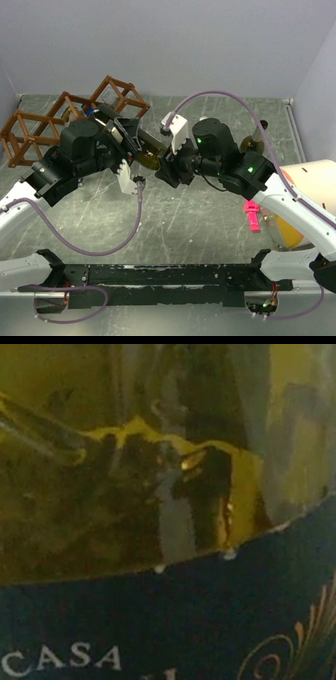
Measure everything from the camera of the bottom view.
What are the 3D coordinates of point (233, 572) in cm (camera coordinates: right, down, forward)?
(0.6, 0.6, 6.9)

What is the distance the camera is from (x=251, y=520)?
6.9 centimetres

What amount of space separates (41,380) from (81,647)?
25 mm

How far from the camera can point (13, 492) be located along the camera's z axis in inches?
2.38

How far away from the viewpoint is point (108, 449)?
60mm

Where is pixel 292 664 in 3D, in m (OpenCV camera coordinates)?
(0.014, 0.017, 0.081)

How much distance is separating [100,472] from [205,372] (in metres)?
0.012

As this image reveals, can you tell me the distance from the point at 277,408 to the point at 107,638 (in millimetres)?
27

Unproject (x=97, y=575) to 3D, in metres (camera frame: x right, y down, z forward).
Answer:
(-0.006, 0.006, 0.064)

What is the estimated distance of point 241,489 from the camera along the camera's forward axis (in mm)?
67

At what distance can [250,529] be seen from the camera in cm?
6.9

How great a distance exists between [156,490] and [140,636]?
1.4cm

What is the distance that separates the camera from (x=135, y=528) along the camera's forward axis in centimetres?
6.3

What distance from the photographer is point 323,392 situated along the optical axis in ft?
0.229

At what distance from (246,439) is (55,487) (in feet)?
0.060

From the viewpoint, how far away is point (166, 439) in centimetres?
6.2

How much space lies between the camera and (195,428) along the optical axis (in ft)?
0.205
